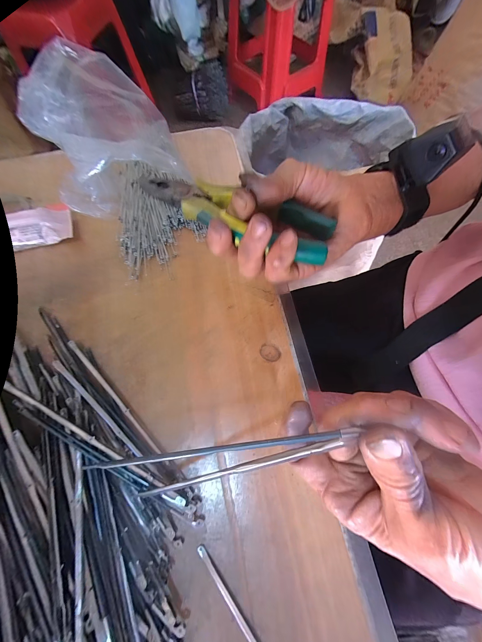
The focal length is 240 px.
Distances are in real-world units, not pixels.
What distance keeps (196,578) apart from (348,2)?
2559 millimetres

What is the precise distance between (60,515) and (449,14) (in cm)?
264.5

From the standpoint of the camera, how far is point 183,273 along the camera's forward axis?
27.0cm

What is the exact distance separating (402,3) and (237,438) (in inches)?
93.81

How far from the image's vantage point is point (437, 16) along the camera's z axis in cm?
138.2

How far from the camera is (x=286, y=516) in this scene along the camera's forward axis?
0.188 m

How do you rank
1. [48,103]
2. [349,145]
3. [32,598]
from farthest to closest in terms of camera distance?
[349,145] → [48,103] → [32,598]

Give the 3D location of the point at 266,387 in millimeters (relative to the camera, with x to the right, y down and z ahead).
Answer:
(24, 63, 226)

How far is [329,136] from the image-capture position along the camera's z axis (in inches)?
21.90

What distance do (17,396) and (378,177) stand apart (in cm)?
36.0

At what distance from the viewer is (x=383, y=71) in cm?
120.7

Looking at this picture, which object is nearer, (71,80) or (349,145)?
(71,80)

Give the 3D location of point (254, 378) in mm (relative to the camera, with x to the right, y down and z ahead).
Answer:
(13, 55, 229)

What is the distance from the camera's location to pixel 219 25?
140.2cm

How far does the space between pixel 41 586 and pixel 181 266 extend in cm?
26.8

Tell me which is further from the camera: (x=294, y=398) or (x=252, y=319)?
(x=252, y=319)

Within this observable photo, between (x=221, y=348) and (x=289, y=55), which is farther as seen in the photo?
(x=289, y=55)

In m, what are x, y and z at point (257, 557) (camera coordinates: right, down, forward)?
(0.012, 0.181, 0.183)

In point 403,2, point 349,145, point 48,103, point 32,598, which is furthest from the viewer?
point 403,2

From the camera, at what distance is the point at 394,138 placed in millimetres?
450

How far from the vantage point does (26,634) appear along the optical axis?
0.142m

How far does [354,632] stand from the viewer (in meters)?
0.167

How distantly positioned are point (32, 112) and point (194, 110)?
1305 millimetres
